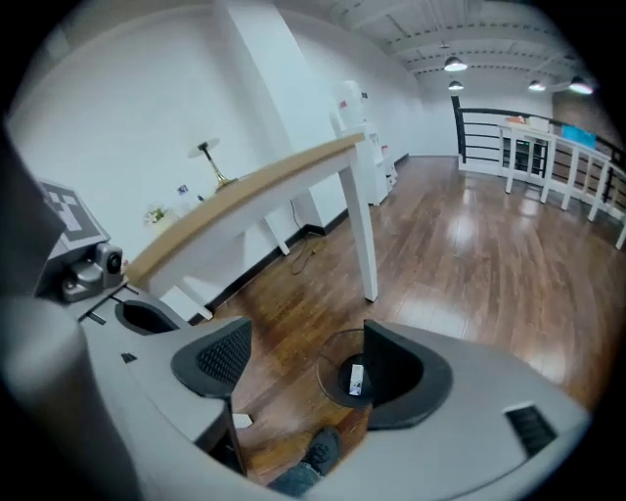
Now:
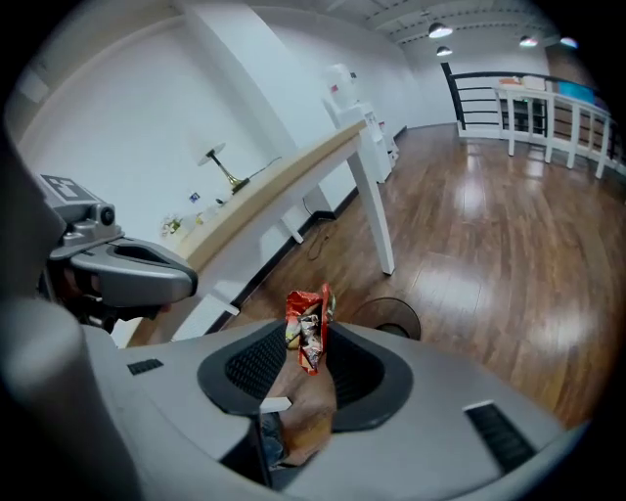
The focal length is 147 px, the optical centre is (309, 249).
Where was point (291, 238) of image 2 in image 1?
[277, 248]
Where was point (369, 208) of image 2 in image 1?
[356, 228]
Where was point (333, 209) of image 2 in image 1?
[323, 225]
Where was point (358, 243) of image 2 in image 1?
[344, 263]
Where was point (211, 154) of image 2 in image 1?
[204, 147]
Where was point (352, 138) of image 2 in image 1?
[346, 150]
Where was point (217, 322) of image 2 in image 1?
[188, 323]
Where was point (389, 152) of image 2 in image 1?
[388, 176]
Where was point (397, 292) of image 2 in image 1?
[377, 320]
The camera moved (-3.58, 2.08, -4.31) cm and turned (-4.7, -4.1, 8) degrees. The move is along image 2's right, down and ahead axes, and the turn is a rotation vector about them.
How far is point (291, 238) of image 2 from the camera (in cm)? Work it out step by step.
Same point in image 1: (277, 248)
Lens distortion: small
With the camera's turn undone = (277, 248) rotated by (4.7, 4.1, -8) degrees = (287, 240)
Parallax in x = 287 - 291 = -4 px, too small to triangulate
Depth by eye ≈ 147.1 cm
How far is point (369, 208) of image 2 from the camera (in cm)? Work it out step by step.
Same point in image 1: (356, 228)
Lens distortion: small
With the camera's turn undone = (356, 228) rotated by (4.7, 4.1, -8) degrees = (364, 207)
Parallax in x = 364 - 369 = -5 px, too small to triangulate
Depth by eye ≈ 52.2 cm
